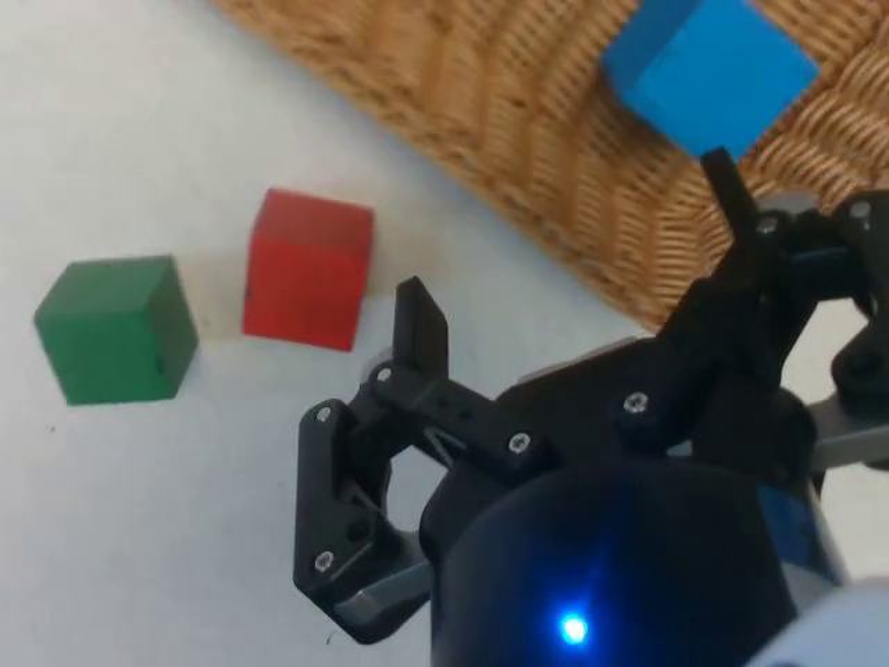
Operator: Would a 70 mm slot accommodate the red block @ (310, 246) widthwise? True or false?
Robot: True
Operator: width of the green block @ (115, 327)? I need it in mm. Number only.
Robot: 71
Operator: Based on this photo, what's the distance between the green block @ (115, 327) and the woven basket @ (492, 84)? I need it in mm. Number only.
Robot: 190
